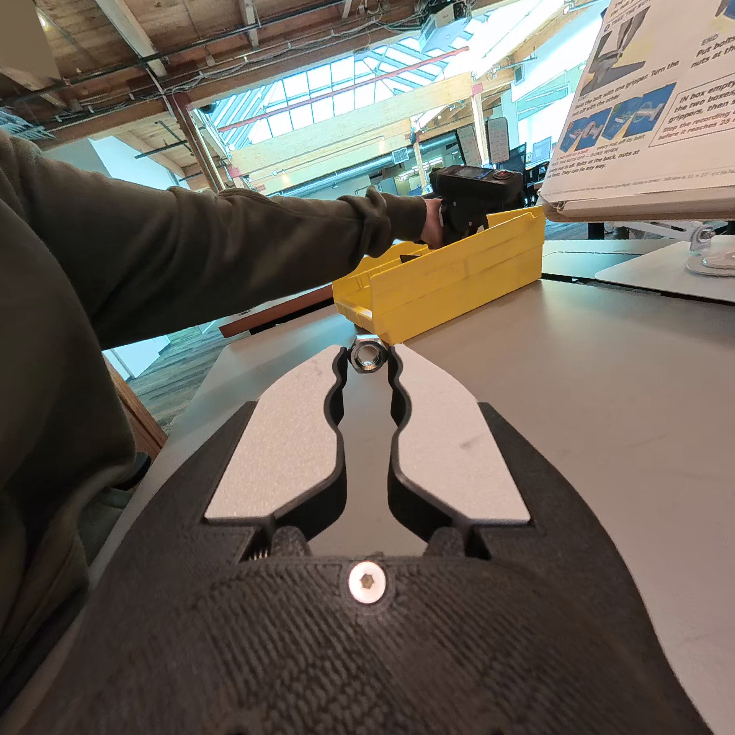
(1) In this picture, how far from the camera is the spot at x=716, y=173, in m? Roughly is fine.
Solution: 0.22 m
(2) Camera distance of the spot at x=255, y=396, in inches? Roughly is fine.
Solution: 17 in
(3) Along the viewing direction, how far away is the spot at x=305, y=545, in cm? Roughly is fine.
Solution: 6 cm
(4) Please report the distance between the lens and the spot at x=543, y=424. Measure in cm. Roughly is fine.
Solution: 22 cm
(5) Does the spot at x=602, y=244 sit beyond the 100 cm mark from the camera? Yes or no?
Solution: No
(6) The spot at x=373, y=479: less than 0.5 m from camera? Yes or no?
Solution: Yes
